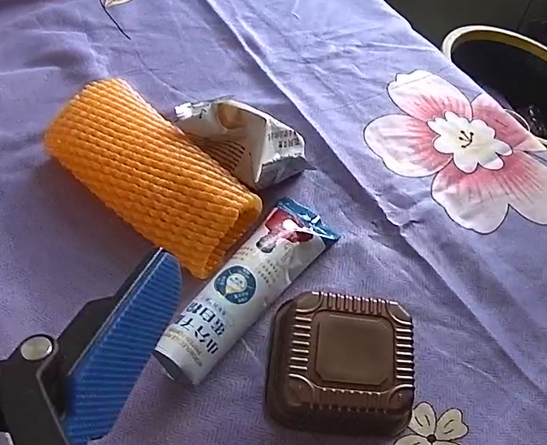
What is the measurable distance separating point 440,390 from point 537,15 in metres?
0.770

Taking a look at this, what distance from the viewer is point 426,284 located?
0.244 m

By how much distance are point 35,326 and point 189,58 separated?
23.0 centimetres

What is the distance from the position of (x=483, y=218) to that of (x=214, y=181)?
171 mm

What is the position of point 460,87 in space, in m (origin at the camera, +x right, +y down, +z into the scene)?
(0.159, -0.113, 0.351)

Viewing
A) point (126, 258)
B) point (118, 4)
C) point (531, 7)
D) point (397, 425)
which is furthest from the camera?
point (531, 7)

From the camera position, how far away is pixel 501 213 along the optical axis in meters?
0.277

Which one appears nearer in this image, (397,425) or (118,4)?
(397,425)

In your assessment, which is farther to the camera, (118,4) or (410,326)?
(118,4)

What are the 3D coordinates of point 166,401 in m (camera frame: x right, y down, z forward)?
(-0.052, 0.085, 0.199)

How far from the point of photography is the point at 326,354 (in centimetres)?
19.2

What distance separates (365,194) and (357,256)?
0.044m

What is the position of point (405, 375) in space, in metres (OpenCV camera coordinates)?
(0.054, 0.069, 0.187)

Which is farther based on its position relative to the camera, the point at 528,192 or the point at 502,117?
the point at 502,117

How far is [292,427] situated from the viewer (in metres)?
0.197

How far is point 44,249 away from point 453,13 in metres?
0.867

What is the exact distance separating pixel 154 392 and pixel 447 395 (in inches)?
5.55

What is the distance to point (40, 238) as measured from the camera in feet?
0.779

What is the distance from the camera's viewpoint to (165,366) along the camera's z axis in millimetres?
193

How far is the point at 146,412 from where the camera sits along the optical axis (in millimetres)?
195

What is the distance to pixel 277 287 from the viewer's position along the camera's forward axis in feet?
0.730

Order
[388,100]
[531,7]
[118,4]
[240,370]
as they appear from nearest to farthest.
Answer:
[240,370] → [388,100] → [118,4] → [531,7]

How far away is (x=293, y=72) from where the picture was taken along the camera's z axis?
1.105 ft
